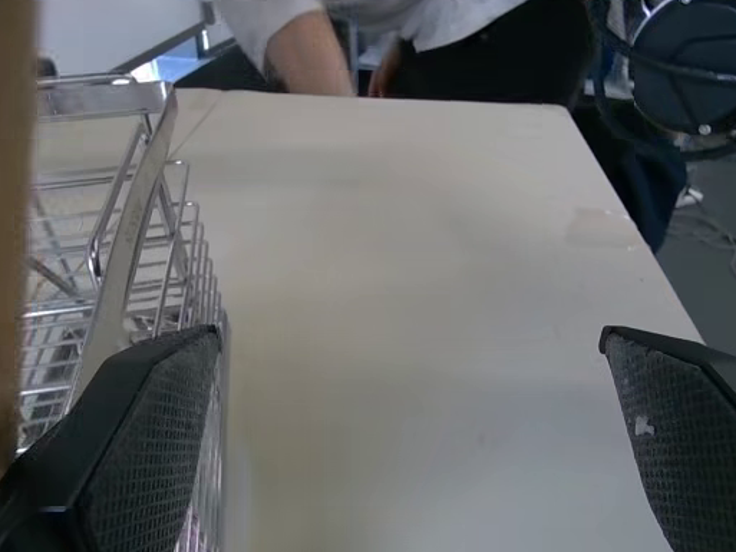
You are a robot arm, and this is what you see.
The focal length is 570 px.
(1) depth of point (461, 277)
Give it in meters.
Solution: 0.366 meters
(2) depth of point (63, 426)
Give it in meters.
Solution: 0.064 meters
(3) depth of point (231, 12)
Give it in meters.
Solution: 0.756 meters
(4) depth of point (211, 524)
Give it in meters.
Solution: 0.215 meters
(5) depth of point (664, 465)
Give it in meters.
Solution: 0.082 meters
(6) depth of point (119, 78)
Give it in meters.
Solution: 0.214 meters
